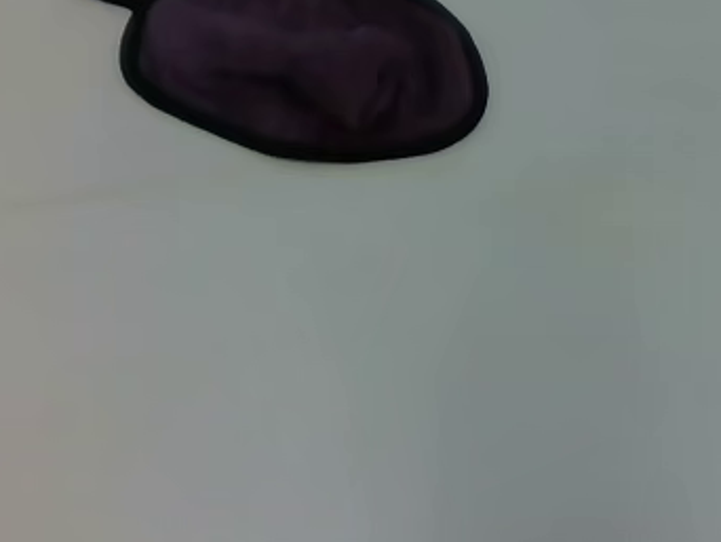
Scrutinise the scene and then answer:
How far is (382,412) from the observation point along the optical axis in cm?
50.6

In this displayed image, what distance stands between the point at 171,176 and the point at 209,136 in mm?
26

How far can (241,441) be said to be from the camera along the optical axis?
50.1cm

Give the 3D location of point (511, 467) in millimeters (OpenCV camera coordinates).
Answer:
(58, 76, 494)

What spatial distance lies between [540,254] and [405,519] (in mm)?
129

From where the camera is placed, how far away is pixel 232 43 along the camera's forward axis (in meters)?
0.577

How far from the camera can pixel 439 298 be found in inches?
20.90

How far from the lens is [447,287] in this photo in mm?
533

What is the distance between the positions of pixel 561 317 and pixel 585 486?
0.239 ft

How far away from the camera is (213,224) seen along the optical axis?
54.9 cm

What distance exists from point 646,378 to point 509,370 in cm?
5.6

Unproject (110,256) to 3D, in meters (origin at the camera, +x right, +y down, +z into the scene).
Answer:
(-0.103, -0.006, 0.542)

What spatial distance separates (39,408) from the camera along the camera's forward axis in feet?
1.669

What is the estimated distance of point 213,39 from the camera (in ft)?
1.903

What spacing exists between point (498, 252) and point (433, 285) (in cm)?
3.3

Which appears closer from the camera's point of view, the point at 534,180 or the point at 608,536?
the point at 608,536

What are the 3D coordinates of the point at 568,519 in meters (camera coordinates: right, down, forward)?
(0.078, 0.094, 0.483)

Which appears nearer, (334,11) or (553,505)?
(553,505)

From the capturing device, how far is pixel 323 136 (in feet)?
1.854

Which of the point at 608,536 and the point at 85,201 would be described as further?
the point at 85,201

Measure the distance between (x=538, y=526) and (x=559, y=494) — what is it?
0.050 ft
